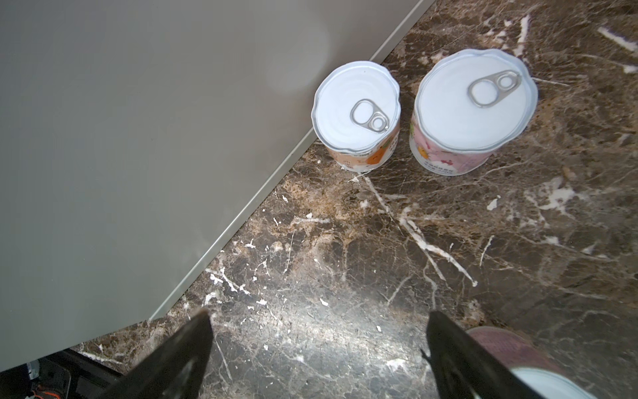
* **camera range to the spot at pixel (257, 141) (m):** 0.193
* **the maroon can at (511, 359) camera range (m):** 0.144
* **range to the pink-label can at (474, 103) (m):** 0.159
* **viewer distance to the orange-label can at (357, 114) (m):** 0.184
* **the spot at pixel (379, 26) observed depth (m):** 0.206
* **3D dist the orange-label can at (357, 114) to the maroon can at (511, 359) (m):** 0.191
